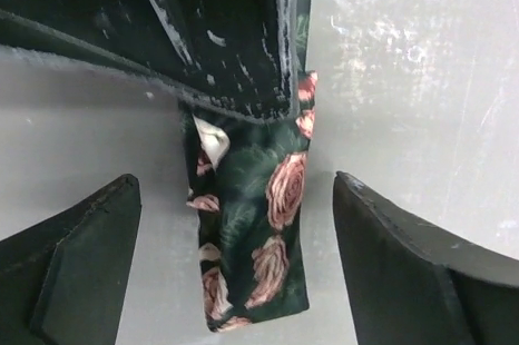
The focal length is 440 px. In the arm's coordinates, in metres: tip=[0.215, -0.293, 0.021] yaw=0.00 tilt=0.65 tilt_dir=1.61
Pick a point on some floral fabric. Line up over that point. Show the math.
Floral fabric: pixel (244, 166)
Spot straight below the gripper: (234, 184)
Offset right in the picture ~ 0.005 m
Offset up in the picture ~ 0.015 m
Picture right, in the arm's axes = (cos(yaw), sin(yaw)) = (cos(0.00), sin(0.00)) = (1.000, 0.000)
Picture up, in the arm's axes = (-sin(yaw), cos(yaw)) = (0.000, 1.000)
Move = offset right * picture right + offset up * picture up = 0.005 * (1.000, 0.000) + 0.015 * (0.000, 1.000) = (0.005, 0.015) m
New position = tip + move = (0.215, -0.293) + (0.005, 0.015) = (0.220, -0.278) m
Length of the move = sqrt(0.005**2 + 0.015**2) = 0.016 m
Already lined up (within 0.02 m)? 0.016 < 0.02, so yes
